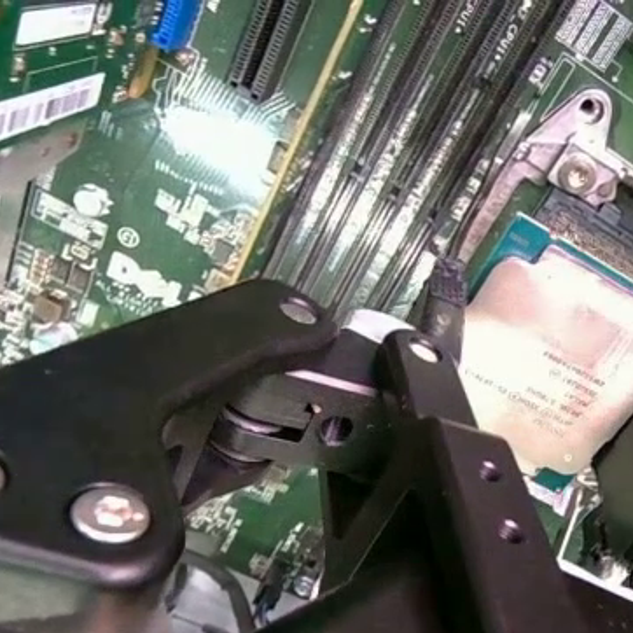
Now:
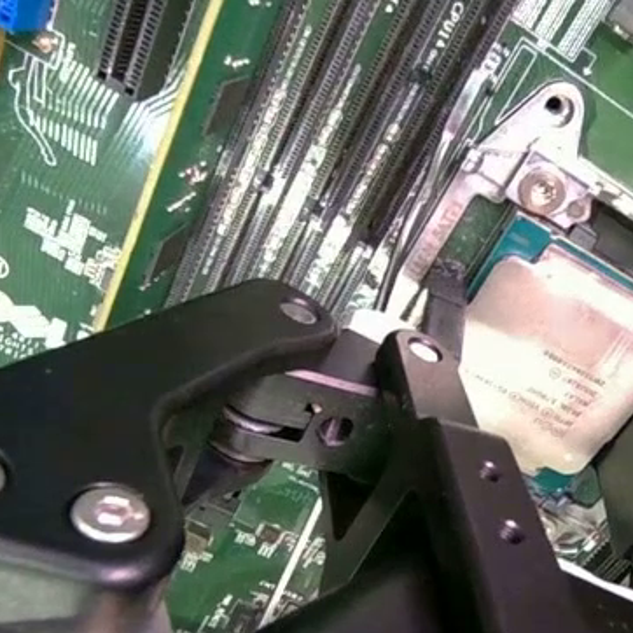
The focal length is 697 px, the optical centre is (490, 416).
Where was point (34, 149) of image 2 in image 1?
[168, 142]
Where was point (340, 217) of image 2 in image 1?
[412, 197]
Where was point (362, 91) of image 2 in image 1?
[436, 95]
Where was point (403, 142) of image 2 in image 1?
[466, 136]
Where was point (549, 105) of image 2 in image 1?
[584, 106]
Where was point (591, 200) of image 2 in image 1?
[617, 182]
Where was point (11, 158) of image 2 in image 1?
[149, 149]
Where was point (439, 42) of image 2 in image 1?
[497, 56]
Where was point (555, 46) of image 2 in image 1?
[589, 59]
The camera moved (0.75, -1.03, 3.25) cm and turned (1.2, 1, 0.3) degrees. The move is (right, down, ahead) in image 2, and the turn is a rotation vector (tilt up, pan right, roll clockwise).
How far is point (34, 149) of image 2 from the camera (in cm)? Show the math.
Same point in image 1: (168, 142)
Lens distortion: too large to triangulate
Estimated depth ≈ 13.1 cm
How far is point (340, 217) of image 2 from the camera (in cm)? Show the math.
Same point in image 1: (412, 197)
Lens distortion: small
Corrected for the turn = (412, 197) rotated by (-1.2, -1, -0.3) degrees = (399, 213)
Parallax in x = 399 − 340 = 59 px
Pixels from centre = 399 − 490 = -91 px
Depth = (focal length × move right − pixels from centre × move ahead) ÷ parallax = (697 × 0.75 − (-91) × 3.25) ÷ 59 = (522.75 − (-295.75)) ÷ 59 = 818.5 ÷ 59 = 13.9 cm
